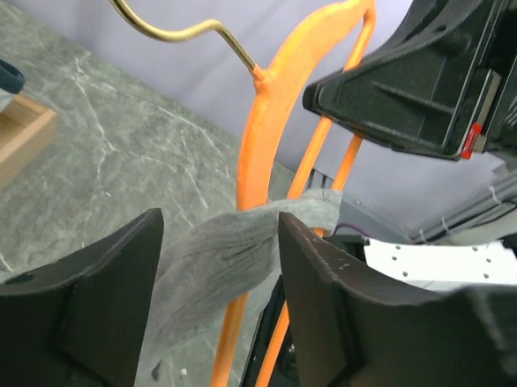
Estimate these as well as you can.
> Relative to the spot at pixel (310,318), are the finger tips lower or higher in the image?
Higher.
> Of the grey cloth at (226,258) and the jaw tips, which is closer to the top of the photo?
The jaw tips.
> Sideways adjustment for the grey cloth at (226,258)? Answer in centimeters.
Right by 0.3 cm.
